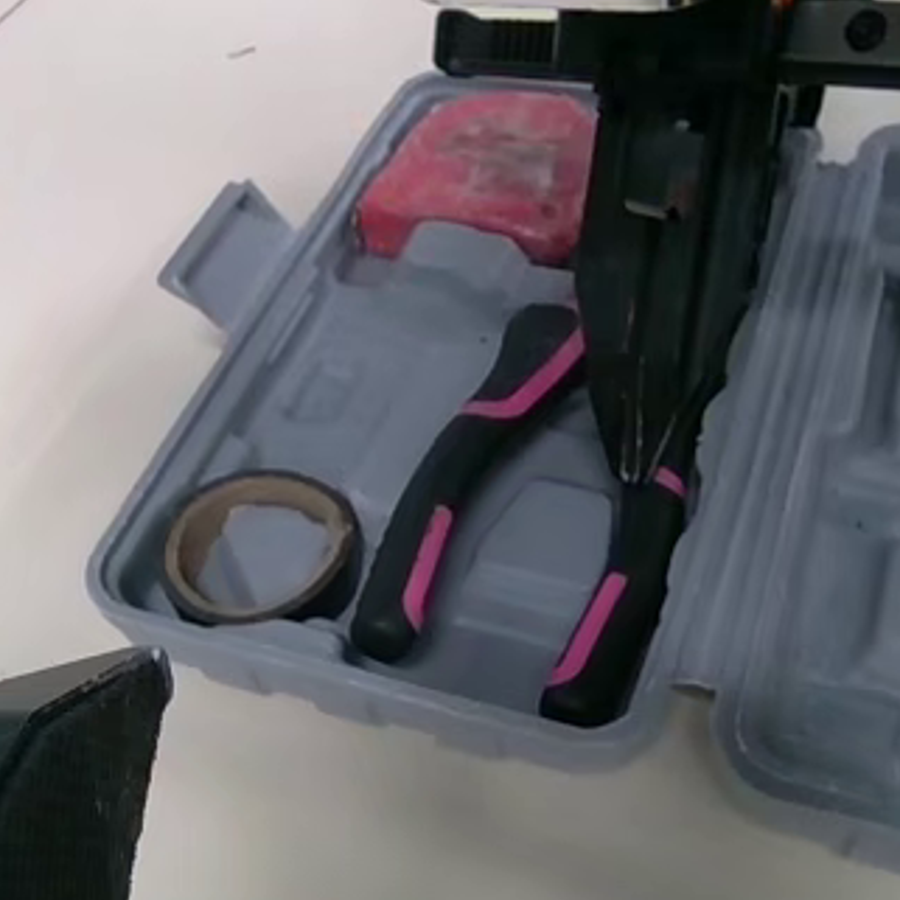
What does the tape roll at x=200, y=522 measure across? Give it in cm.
4.2
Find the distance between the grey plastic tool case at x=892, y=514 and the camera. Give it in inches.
9.1
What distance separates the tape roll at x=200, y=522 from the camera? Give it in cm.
24.4
